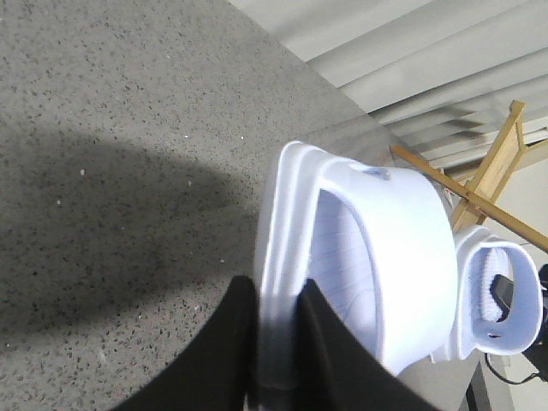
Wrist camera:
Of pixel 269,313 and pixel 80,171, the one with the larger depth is pixel 80,171.
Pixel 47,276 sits 22cm from the camera.
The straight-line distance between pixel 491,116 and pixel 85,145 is 106cm.
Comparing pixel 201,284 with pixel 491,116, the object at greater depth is pixel 491,116.
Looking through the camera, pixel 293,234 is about 11cm away.
